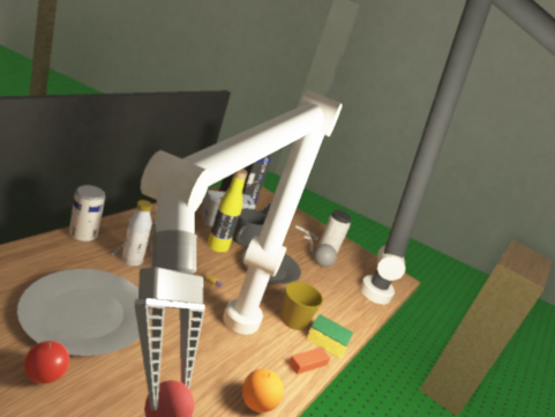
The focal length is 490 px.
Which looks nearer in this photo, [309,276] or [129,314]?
[129,314]

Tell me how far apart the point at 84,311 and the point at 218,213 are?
0.426 m

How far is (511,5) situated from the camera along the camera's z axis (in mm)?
1009

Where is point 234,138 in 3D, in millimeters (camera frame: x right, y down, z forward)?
(-63, -104, 713)

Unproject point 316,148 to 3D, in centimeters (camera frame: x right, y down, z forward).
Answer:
(7.3, -11.2, 90.6)

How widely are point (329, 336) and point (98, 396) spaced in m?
0.493

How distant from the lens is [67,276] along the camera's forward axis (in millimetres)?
1014

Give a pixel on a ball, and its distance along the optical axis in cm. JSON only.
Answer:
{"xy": [171, 407], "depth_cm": 54.1}

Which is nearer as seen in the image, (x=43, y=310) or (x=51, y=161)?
(x=43, y=310)

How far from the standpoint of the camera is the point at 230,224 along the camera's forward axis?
1266 mm

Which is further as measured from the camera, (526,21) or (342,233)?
(342,233)

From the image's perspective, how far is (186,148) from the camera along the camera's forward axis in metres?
1.714

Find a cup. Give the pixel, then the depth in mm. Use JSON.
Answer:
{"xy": [297, 312], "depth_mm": 1088}

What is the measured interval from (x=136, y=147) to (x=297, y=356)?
0.853 meters

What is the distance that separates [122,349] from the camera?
35.87 inches

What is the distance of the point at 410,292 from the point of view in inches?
56.49

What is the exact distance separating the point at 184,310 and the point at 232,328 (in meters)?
0.444

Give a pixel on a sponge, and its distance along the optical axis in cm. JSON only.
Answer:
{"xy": [330, 335], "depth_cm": 107.9}

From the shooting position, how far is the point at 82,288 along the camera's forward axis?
1010 mm

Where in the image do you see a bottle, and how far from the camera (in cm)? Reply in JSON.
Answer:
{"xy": [227, 214], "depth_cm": 124.9}

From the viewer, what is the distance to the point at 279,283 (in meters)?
1.224
